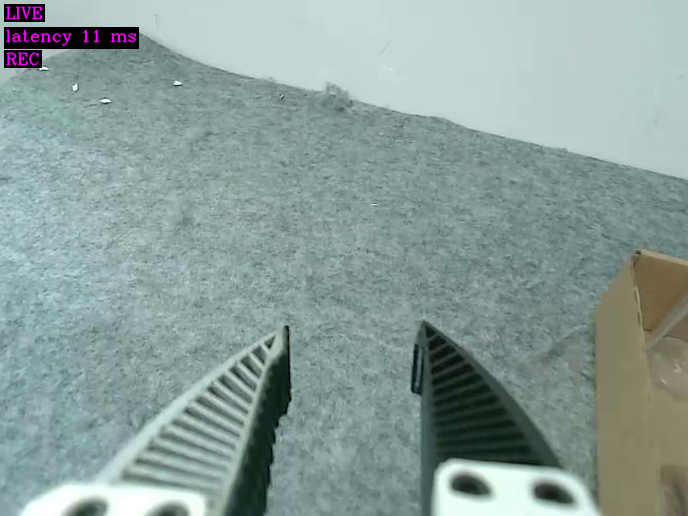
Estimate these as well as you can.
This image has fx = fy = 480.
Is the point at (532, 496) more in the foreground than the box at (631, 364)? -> yep
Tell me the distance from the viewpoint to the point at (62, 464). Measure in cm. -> 21.8cm
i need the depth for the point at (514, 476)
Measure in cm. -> 7.5cm
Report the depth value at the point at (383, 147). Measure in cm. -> 41.4cm
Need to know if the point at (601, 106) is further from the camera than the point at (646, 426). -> yep
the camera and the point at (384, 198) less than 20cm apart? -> nope
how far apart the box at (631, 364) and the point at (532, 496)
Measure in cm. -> 18.8cm
